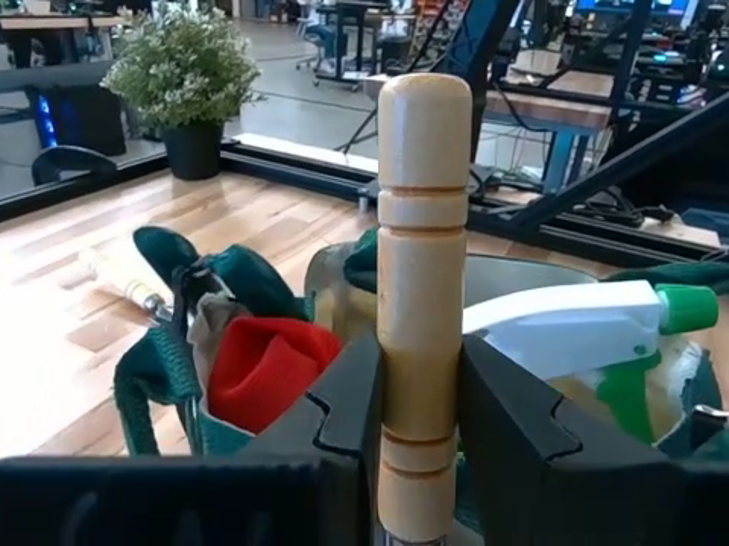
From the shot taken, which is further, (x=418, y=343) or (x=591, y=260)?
(x=591, y=260)

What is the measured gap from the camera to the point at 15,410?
310mm

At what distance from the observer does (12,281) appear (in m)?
0.440

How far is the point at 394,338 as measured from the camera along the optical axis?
9.8 centimetres

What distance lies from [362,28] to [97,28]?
2.372 meters

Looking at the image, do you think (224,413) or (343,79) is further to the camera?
(343,79)

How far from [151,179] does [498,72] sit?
1316mm

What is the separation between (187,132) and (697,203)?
1822 mm

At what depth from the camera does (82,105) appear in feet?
10.060

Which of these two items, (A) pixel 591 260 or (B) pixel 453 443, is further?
(A) pixel 591 260

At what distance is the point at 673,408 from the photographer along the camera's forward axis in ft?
0.516

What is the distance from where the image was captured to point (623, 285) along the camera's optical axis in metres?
0.161

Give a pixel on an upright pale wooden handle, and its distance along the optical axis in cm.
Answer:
(424, 288), 9.5 cm

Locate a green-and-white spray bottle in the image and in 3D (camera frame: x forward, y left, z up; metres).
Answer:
[594,328], at (0.152, -0.072, -0.017)

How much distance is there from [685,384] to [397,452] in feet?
0.368

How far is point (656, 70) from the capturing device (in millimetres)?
2176

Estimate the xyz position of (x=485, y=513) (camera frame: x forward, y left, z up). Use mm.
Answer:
(86, -21, -43)

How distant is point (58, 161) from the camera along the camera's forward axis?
0.625m

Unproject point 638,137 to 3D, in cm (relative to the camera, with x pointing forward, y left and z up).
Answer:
(157.9, -89.0, 44.1)
